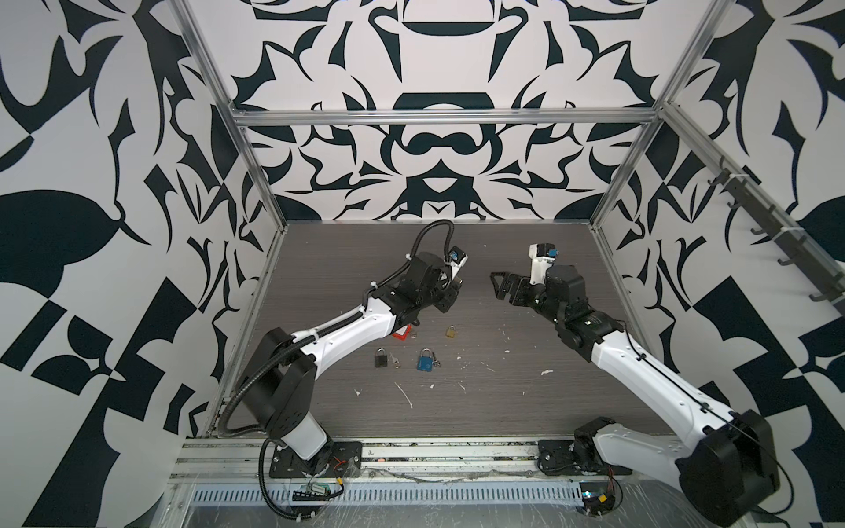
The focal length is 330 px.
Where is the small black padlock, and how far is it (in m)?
(380, 359), 0.901 m
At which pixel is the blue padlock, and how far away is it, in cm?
(424, 364), 89.1 cm
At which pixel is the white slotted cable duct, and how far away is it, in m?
(538, 491), 0.721 m
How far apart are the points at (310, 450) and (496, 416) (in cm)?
43.9
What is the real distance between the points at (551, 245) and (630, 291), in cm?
56.9
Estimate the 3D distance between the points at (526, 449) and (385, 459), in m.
0.325
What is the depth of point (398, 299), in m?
0.643
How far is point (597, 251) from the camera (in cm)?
120.4
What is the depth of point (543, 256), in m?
0.709
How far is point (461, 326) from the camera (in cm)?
97.2
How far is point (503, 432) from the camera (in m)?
0.795
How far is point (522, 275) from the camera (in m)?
0.723
